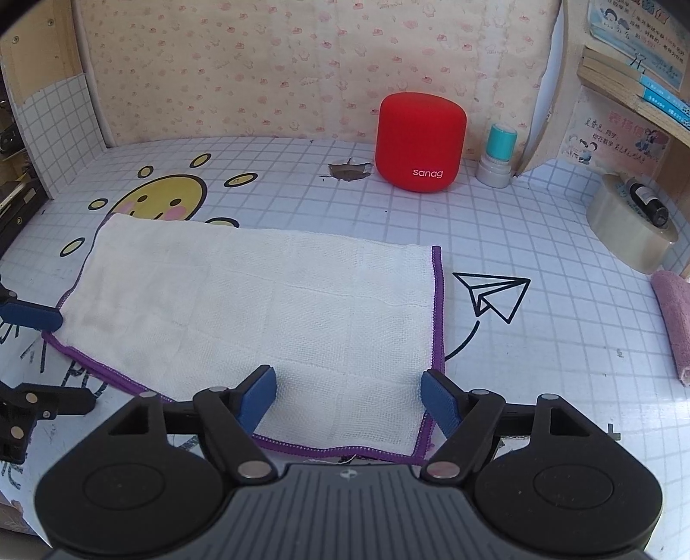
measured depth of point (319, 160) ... 30.7 cm
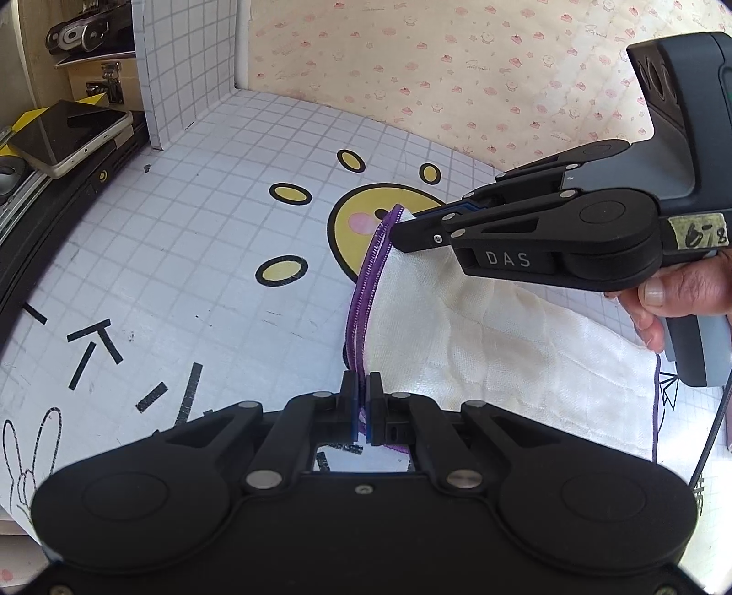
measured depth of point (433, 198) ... 27.7 cm
